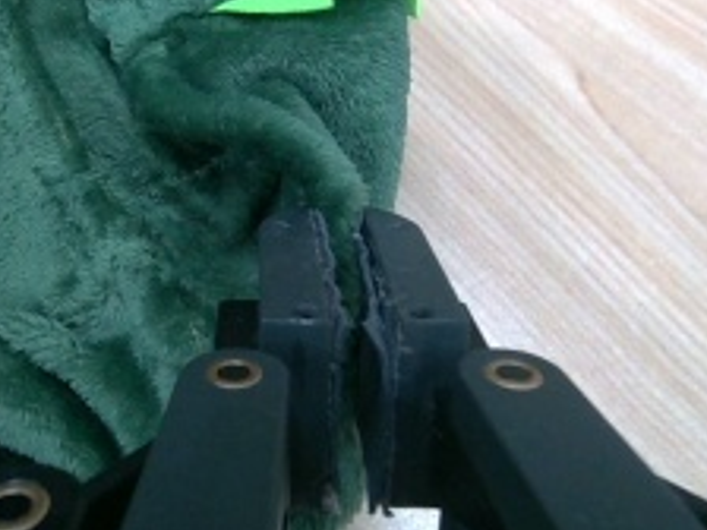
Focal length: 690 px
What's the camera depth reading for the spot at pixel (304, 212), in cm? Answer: about 10.7 cm
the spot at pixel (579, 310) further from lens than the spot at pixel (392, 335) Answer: yes
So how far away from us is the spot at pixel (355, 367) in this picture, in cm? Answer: about 9.1 cm
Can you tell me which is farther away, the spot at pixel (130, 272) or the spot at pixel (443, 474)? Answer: the spot at pixel (130, 272)
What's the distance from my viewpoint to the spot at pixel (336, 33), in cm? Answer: about 12.1 cm
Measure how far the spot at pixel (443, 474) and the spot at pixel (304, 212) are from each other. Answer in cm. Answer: about 4.5 cm
